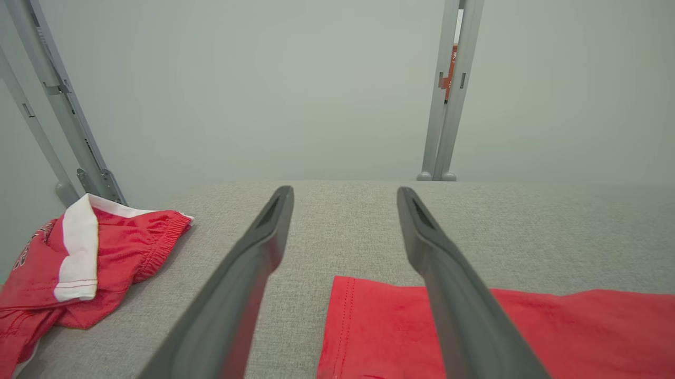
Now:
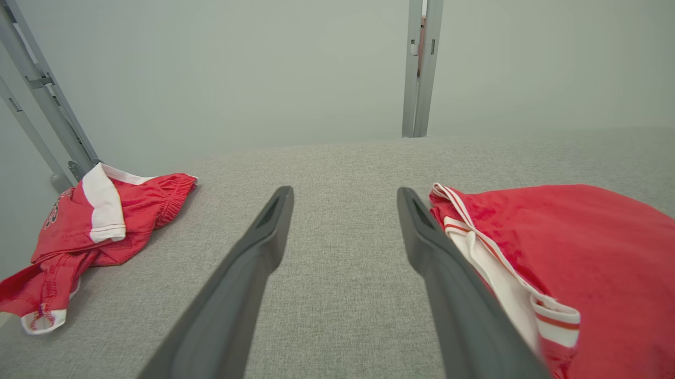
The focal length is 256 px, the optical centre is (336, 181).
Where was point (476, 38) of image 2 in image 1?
[511, 74]
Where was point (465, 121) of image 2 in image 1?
[493, 160]
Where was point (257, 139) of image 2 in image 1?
[269, 162]
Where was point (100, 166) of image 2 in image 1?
[87, 197]
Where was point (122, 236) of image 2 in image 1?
[91, 295]
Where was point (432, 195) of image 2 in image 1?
hidden
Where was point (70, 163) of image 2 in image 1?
[79, 171]
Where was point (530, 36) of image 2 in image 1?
[570, 75]
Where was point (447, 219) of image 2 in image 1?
hidden
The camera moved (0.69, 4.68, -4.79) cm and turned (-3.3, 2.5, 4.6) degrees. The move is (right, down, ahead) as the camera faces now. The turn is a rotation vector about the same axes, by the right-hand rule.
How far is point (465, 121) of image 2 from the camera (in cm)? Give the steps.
Match in image 1: (493, 160)
Lens distortion: small
With the camera's turn undone = (493, 160) rotated by (3.3, -2.5, -4.6) degrees = (476, 134)
Parallax in y = 134 - 121 = 13 px
Pixels from centre = 134 - 181 = -47 px
Depth = (focal length * move down - pixels from centre * move ahead) / parallax = (256 * 4.68 - (-47) * (-4.79)) / 13 = (1198.08 - 225.13) / 13 = 972.95 / 13 = 74.8 cm
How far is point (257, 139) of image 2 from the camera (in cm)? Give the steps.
Match in image 1: (269, 162)
Lens distortion: small
With the camera's turn undone = (269, 162) rotated by (3.3, -2.5, -4.6) degrees = (255, 153)
Parallax in y = 153 - 139 = 14 px
Pixels from centre = 153 - 181 = -28 px
Depth = (focal length * move down - pixels from centre * move ahead) / parallax = (256 * 4.68 - (-28) * (-4.79)) / 14 = (1198.08 - 134.12) / 14 = 1063.96 / 14 = 76.0 cm
